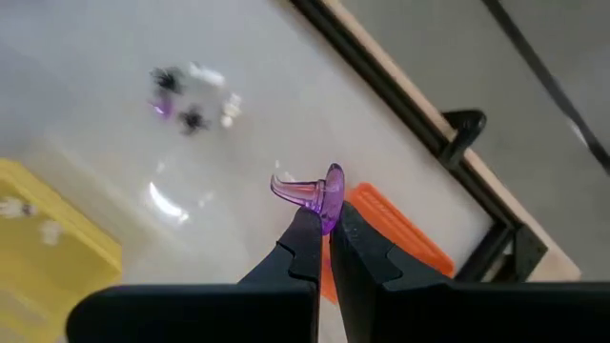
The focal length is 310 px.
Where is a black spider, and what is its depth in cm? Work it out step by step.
Position in the image: (195, 123)
Edges: (189, 107), (198, 130)
Span in the image = √((198 - 189)² + (130 - 107)²) = 25 px
Physical span ≈ 2.4 cm
Distance from the camera = focal length · physical span / span in the image = 310 · 2.4 / 25 = 29.8 cm
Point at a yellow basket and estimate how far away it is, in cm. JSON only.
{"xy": [60, 256], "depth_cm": 29.0}
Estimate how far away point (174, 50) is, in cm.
30.7
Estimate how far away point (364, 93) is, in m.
0.359
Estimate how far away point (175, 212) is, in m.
0.318
